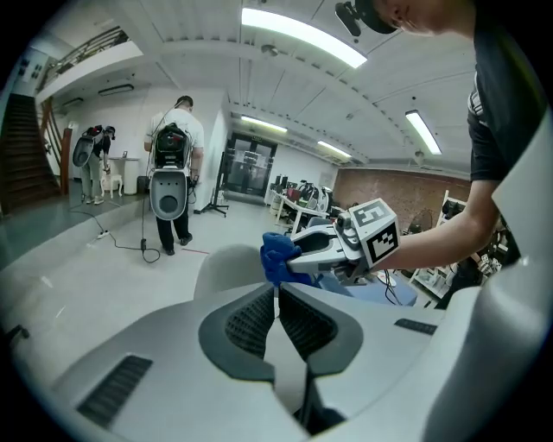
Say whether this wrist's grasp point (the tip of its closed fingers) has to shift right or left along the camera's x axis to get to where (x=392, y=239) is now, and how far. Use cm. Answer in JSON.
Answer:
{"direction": "right", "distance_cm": 16.7}

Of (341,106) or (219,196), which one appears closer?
(341,106)

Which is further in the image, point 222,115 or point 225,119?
point 225,119

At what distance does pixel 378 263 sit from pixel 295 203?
240.5cm

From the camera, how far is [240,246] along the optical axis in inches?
19.20

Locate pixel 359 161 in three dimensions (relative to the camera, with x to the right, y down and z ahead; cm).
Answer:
(319.4, -221.6, 426.7)

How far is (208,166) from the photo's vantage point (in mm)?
2784

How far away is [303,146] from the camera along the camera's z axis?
469.2 centimetres

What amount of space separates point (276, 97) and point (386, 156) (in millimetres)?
3927

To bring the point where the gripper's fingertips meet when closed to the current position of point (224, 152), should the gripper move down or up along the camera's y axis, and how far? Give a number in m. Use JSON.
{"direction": "up", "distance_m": 1.556}

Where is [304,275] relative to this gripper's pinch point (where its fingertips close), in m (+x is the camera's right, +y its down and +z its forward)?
(0.042, 0.048, 0.109)

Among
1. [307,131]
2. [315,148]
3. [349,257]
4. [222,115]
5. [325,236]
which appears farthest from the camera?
[315,148]

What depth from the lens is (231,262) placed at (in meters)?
0.453

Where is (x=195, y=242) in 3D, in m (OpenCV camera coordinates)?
(-1.219, 0.355, 1.786)

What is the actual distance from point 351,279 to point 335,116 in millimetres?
3657

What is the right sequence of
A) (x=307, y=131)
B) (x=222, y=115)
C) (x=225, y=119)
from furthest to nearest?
(x=307, y=131)
(x=225, y=119)
(x=222, y=115)

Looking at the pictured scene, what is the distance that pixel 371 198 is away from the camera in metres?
4.080

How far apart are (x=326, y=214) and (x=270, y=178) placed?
3265 mm

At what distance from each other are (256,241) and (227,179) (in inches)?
140.25

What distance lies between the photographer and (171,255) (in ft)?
4.388

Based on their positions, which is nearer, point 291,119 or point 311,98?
point 311,98

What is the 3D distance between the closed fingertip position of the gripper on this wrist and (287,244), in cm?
10.2

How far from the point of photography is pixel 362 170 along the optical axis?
4.549 meters

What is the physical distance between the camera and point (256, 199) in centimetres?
521.4

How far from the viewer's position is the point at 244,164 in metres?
4.834

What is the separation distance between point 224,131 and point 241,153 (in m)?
1.465

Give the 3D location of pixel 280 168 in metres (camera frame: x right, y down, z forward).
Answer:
(0.162, -1.964, 4.922)
